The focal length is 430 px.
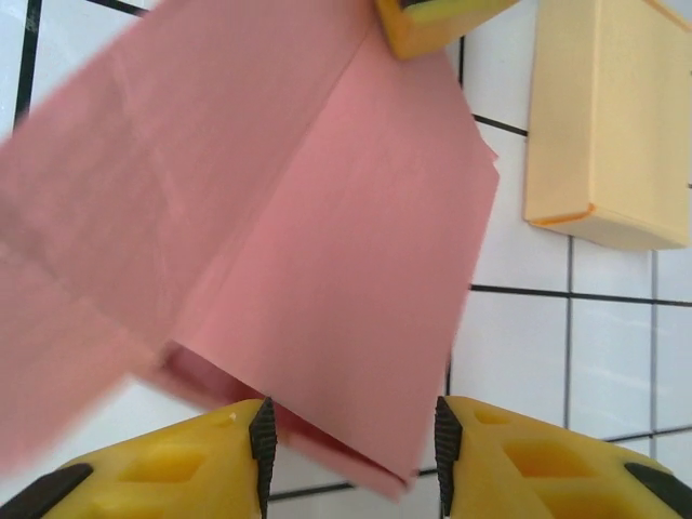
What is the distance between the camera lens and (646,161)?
25.4 centimetres

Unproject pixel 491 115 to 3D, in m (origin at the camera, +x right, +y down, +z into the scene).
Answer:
(0.088, -0.090, 0.256)

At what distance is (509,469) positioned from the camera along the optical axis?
2.40 inches

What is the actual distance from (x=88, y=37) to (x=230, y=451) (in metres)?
0.17

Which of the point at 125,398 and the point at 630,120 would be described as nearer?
the point at 125,398

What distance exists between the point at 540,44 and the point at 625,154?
0.293 ft

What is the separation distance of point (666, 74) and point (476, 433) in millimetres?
305

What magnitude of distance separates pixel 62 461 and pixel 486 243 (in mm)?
225

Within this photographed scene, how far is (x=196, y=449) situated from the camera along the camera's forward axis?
0.07 m

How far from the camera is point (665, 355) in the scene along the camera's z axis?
1.085 feet

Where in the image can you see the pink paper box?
[325,216]

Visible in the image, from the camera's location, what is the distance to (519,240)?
0.26 metres

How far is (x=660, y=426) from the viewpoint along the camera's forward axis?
0.32 metres

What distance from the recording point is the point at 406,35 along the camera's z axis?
108 millimetres

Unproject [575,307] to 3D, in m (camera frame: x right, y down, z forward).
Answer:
(0.154, 0.029, 0.285)

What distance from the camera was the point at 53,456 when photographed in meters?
0.15

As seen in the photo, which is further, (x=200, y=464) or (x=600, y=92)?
(x=600, y=92)

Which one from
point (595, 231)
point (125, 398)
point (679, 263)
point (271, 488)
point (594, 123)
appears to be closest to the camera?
point (125, 398)
